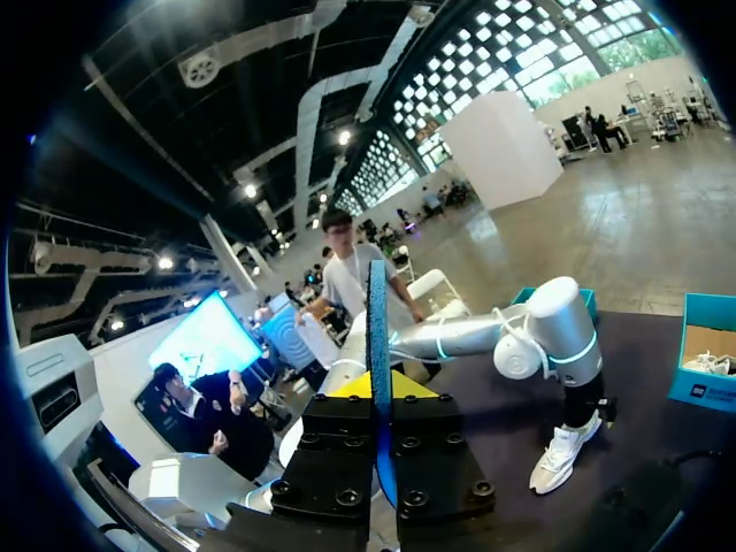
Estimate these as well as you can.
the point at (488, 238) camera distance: 449.5 centimeters
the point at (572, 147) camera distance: 492.7 centimeters
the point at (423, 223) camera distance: 774.1 centimeters
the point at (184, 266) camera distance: 537.4 centimeters
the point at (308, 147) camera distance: 592.6 centimeters
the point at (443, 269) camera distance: 456.3 centimeters
